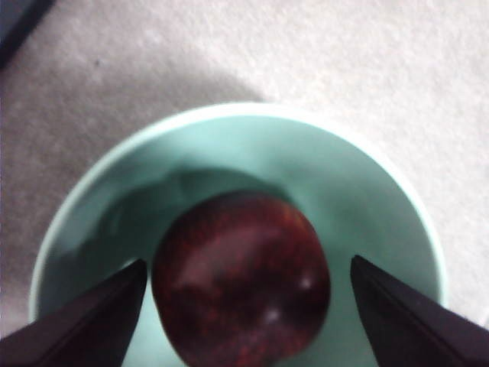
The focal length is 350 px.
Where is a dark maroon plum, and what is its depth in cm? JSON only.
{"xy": [241, 280], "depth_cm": 10.0}
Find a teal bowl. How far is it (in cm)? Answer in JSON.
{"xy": [252, 145], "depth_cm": 12.5}
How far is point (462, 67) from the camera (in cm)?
17.6
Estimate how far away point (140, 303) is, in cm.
11.7
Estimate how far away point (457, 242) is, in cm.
17.7
